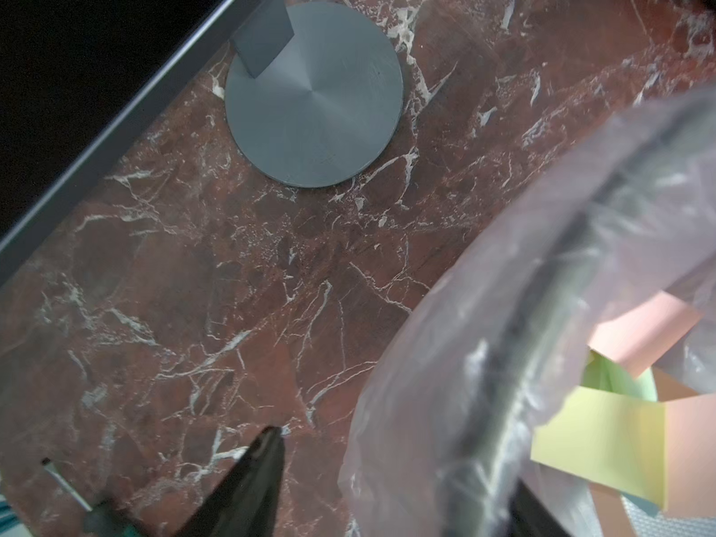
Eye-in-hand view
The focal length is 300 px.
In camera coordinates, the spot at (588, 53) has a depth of 321 mm.
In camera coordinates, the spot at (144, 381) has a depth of 341 mm.
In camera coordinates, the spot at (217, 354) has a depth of 336 mm.
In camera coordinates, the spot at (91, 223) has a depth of 360 mm.
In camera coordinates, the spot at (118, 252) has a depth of 355 mm.
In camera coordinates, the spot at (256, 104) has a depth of 337 mm.
